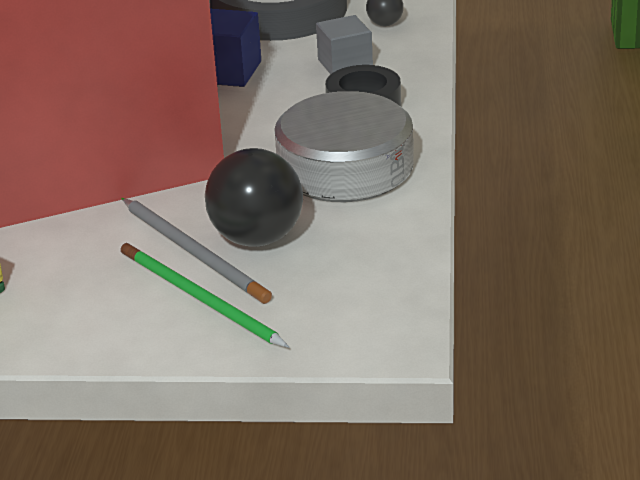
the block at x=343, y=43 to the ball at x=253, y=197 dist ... 23.3 cm
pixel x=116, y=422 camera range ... 214.0 cm
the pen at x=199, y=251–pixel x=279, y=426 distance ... 122.7 cm
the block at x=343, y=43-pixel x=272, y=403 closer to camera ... Pixel x=272, y=403
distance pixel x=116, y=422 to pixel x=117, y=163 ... 122.0 cm
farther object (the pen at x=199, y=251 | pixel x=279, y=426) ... Pixel x=279, y=426
